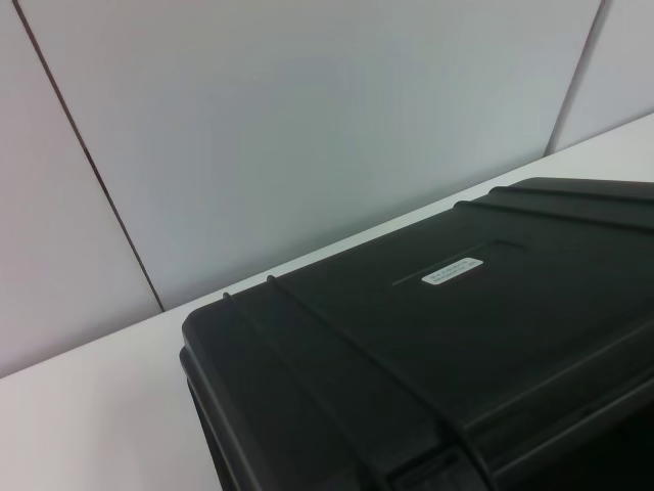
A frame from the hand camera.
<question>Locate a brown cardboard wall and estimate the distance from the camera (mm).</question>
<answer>not found</answer>
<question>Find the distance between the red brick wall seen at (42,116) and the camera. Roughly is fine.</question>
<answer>not in view</answer>
<question>How far is the pale panelled wall seen at (308,123) from where the picture was taken? Roughly is fine.</question>
<answer>451 mm</answer>
